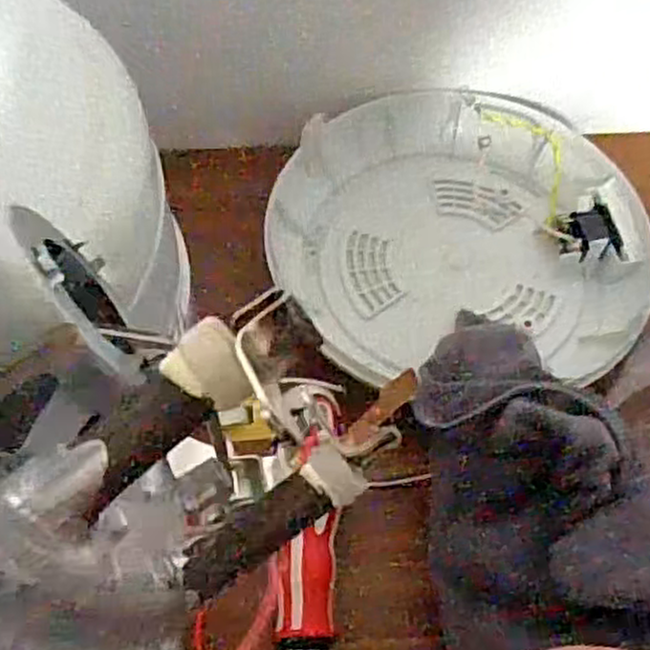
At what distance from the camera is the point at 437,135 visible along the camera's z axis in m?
0.459

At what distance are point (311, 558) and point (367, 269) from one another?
0.166 meters

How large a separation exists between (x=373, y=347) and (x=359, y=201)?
9.5 cm

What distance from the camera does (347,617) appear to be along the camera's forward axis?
1.022 feet

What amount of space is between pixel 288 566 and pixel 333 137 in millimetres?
259

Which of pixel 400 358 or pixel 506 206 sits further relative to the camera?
pixel 506 206

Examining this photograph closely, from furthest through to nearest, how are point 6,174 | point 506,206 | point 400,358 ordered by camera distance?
point 506,206, point 400,358, point 6,174

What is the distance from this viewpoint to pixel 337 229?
42.7cm

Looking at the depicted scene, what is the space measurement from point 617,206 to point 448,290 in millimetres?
105

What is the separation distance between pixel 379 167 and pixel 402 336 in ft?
0.380

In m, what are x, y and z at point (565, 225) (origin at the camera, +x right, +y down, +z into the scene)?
(0.135, -0.056, 0.416)

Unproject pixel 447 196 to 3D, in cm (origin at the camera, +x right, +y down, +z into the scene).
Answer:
(7.4, -7.7, 44.5)

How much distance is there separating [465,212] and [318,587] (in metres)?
0.234

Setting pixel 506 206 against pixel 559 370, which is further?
pixel 506 206

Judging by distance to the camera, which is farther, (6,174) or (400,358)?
(400,358)

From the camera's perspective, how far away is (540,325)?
0.397 metres

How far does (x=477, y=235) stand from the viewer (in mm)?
430

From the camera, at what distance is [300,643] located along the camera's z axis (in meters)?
0.303

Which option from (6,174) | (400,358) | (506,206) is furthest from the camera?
(506,206)

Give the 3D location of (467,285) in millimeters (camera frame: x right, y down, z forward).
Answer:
(79, -22, 413)

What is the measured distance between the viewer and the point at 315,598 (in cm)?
30.9

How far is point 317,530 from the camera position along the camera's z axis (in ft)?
1.049

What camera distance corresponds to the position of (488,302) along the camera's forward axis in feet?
1.333
